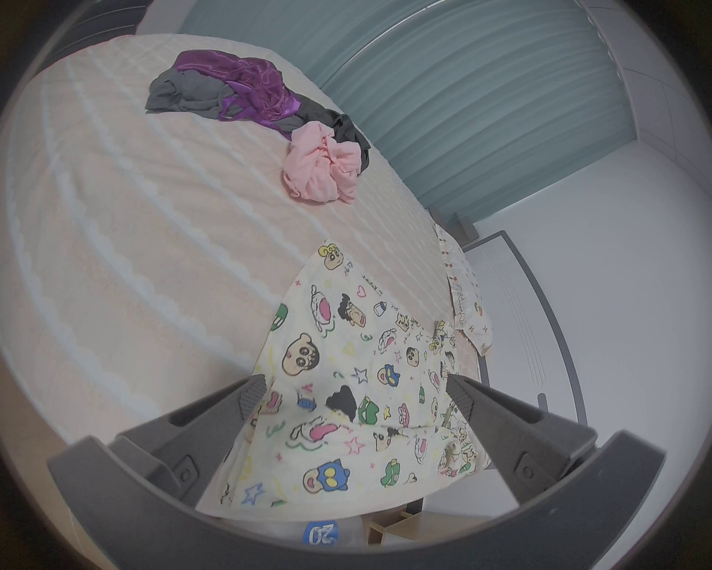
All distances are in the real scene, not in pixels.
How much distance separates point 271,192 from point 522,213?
5.860 ft

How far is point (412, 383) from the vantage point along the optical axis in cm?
33.7

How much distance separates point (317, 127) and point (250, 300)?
31.0 cm

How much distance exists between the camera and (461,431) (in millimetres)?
409

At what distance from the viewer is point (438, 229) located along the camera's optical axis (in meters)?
1.11

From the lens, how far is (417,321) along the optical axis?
1.491 ft

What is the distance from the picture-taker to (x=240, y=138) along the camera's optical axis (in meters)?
0.25

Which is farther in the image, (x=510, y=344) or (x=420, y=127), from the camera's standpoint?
(x=420, y=127)

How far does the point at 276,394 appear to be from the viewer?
0.15m

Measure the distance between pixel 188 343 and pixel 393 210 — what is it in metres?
0.70

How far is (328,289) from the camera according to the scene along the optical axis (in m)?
0.28

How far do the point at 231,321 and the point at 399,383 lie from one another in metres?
0.28

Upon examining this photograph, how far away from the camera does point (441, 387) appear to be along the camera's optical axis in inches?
16.43

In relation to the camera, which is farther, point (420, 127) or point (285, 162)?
point (420, 127)

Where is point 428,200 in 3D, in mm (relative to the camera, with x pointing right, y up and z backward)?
(631, 717, -1509)

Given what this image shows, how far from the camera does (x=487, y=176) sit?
123.0 centimetres

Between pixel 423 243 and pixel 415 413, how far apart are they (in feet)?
2.21

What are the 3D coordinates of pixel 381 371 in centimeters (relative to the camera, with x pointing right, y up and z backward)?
(4.3, -13.7, -28.9)

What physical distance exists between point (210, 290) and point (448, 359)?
0.57 meters

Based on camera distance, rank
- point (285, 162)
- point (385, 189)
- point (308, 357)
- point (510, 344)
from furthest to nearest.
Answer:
point (510, 344) → point (385, 189) → point (285, 162) → point (308, 357)

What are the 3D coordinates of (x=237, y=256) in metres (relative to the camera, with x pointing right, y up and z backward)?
(-0.130, 0.031, -0.192)

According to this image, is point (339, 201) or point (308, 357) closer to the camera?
point (308, 357)

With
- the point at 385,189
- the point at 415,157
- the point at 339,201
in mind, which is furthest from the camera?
the point at 415,157
